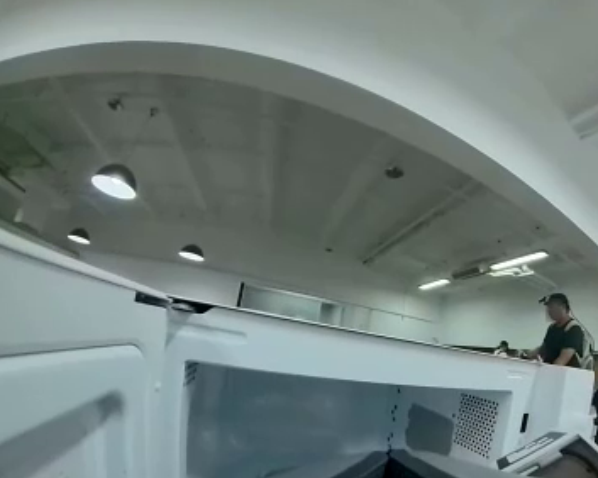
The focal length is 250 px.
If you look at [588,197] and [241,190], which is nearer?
[588,197]

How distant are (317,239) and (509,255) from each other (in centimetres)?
351.4

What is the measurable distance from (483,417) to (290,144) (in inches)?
129.78

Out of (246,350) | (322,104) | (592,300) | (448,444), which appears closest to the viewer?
(246,350)

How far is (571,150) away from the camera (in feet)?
5.132

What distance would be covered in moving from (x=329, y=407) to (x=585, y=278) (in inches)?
211.03

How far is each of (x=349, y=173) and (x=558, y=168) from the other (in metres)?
2.298

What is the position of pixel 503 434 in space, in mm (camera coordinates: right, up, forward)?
(186, -178, 139)

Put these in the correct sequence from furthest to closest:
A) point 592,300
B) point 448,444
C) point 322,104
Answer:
point 592,300 → point 322,104 → point 448,444

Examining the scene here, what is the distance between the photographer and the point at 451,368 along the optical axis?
0.151 m

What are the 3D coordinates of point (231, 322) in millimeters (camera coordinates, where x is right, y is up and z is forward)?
(-39, -45, 142)

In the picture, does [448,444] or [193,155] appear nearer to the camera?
[448,444]

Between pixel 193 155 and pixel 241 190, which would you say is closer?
pixel 193 155

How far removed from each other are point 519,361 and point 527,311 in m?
5.189

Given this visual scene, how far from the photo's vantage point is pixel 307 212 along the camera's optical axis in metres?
4.362

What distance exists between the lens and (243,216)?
4942 millimetres

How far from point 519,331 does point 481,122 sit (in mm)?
4266

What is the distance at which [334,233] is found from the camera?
4.647m

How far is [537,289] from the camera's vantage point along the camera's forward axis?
338.7 centimetres

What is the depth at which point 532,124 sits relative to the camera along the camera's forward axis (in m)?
1.504

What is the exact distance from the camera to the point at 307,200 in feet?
13.392

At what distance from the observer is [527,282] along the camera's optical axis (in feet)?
11.679

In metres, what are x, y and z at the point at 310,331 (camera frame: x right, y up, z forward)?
(0.005, -0.054, 0.146)
